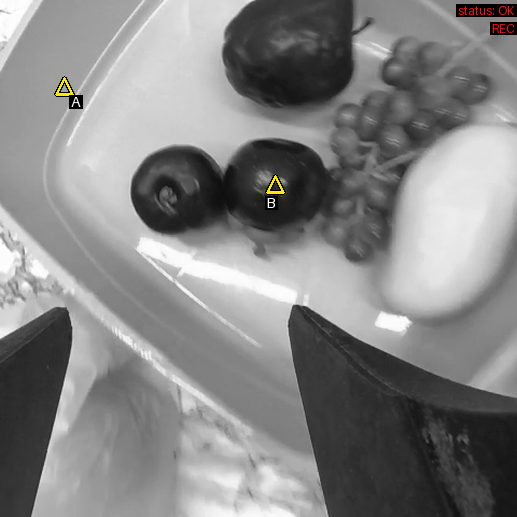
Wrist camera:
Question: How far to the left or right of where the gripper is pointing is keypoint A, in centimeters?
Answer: Left 9.8 cm

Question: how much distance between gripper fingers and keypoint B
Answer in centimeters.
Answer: 13.1 cm

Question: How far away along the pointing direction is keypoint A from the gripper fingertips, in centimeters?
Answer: 24.3 cm

